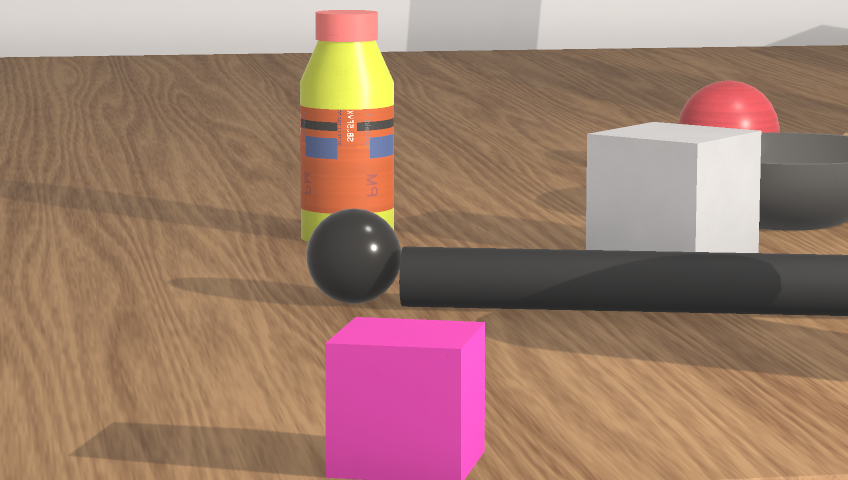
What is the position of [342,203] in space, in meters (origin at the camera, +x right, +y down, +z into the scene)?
(-0.039, -0.017, 1.205)

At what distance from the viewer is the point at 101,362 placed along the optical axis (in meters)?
0.95

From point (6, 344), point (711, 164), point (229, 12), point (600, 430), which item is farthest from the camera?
point (229, 12)

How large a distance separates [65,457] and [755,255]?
1.121 ft

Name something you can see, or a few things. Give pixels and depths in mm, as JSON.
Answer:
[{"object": "block", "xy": [673, 189], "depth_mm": 1138}]

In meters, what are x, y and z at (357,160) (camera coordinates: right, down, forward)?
(-0.032, -0.038, 1.202)

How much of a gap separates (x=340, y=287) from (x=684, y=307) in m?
0.14

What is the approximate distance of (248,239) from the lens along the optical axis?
122.5 centimetres

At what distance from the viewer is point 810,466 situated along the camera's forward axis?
797mm

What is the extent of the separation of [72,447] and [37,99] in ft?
3.40

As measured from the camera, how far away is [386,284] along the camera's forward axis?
105.3cm

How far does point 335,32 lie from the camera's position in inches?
47.25

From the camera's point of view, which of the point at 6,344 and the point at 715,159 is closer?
the point at 6,344

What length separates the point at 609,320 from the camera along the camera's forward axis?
1.03m

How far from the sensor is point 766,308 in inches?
40.52

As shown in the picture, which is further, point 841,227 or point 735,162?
point 841,227

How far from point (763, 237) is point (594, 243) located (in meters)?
0.11

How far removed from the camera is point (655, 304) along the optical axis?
1033mm
